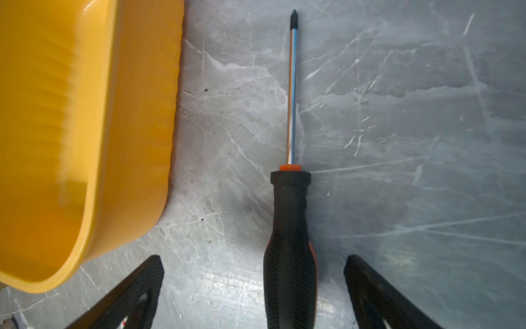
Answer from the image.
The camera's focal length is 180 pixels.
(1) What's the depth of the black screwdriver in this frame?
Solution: 9.8 centimeters.
